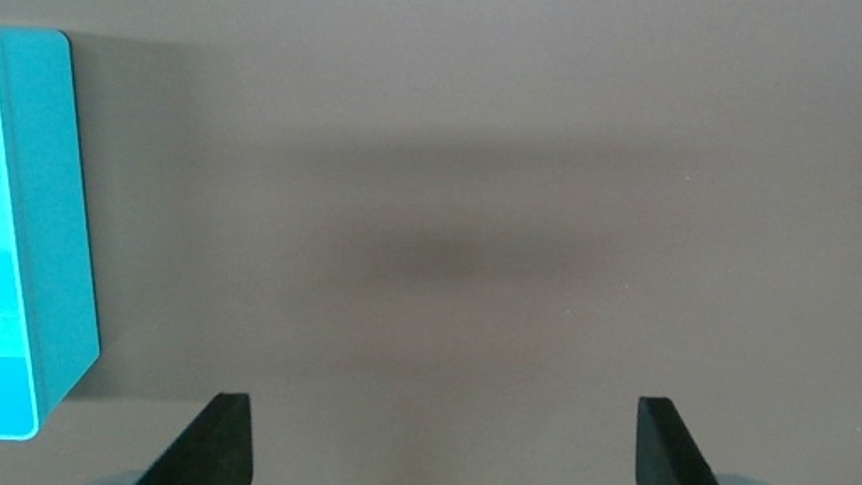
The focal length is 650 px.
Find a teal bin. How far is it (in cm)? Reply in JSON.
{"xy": [5, 98], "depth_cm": 45.4}
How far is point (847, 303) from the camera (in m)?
0.590
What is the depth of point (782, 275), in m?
0.583
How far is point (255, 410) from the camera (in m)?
0.621
